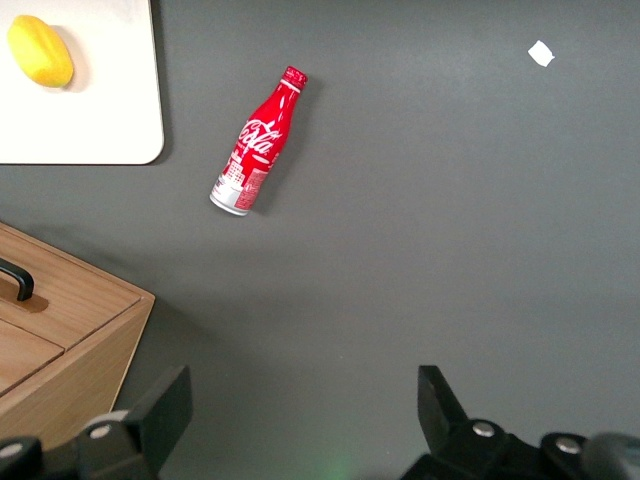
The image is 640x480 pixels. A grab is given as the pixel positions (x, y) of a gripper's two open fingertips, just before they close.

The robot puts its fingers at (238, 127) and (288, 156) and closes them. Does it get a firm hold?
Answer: Yes

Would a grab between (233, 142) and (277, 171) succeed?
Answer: Yes

